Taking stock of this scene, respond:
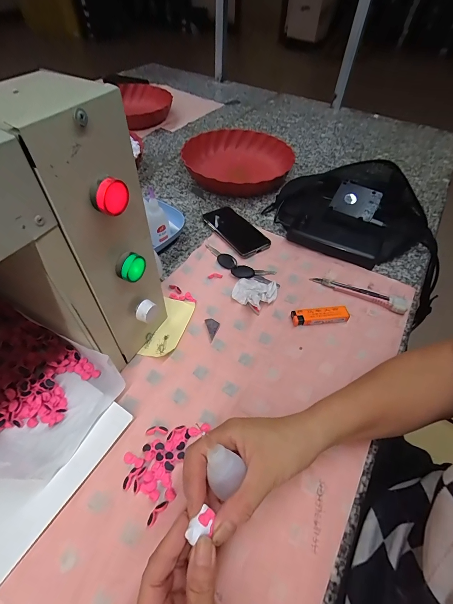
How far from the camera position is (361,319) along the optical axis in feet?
1.453

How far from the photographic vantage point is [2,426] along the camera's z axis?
0.308 metres

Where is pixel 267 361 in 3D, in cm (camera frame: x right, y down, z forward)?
(5.4, 7.8, 39.3)

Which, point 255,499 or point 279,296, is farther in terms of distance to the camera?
point 279,296

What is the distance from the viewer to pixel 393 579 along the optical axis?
0.268 meters

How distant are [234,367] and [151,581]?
219mm

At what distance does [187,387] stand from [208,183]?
1.426 ft

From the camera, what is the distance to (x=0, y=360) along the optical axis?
0.352 m

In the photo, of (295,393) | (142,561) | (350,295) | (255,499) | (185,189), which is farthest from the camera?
(185,189)

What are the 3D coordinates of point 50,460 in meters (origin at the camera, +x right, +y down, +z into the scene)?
(-0.176, 0.158, 0.297)

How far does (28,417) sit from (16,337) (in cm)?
10.6

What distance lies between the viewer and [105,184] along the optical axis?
0.223m

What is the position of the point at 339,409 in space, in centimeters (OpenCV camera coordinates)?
(11.2, 10.7, 29.5)

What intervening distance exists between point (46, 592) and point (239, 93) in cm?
134.2

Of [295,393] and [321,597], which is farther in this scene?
[295,393]

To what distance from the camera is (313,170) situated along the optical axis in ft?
2.404

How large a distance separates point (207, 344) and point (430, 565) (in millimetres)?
292

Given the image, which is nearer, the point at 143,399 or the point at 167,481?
the point at 167,481

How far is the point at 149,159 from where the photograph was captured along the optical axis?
0.743 metres

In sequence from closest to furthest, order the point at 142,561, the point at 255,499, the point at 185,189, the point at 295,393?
the point at 255,499 < the point at 142,561 < the point at 295,393 < the point at 185,189

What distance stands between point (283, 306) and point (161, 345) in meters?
0.192

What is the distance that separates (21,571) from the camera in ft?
0.846

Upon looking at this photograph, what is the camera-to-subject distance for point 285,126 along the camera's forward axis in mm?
908
